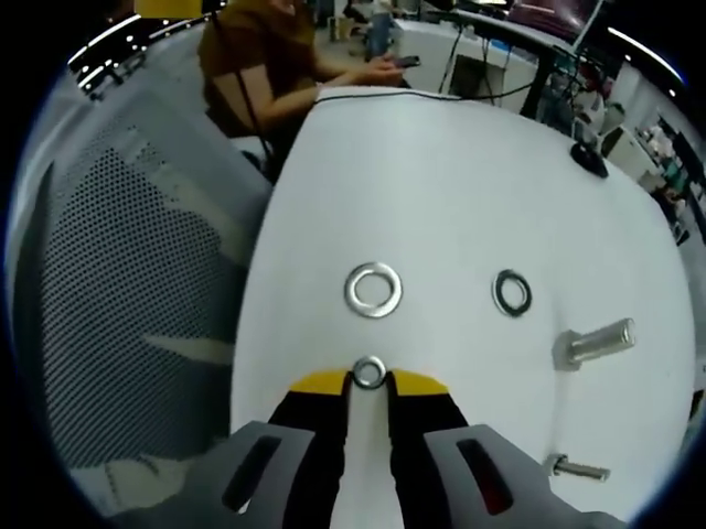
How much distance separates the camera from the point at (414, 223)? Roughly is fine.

It's roughly 17 centimeters from the lens.

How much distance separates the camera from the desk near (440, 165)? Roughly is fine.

It's roughly 20 centimeters from the lens.

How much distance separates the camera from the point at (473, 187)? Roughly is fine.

It's roughly 19 centimeters from the lens.

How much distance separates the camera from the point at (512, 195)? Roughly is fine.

It's roughly 18 centimeters from the lens.

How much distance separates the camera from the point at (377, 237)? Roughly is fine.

It's roughly 16 centimeters from the lens.

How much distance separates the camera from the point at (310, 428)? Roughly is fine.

It's roughly 6 centimeters from the lens.

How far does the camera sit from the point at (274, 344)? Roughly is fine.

That's 13 centimeters.

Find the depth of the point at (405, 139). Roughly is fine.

Depth: 22 centimeters.

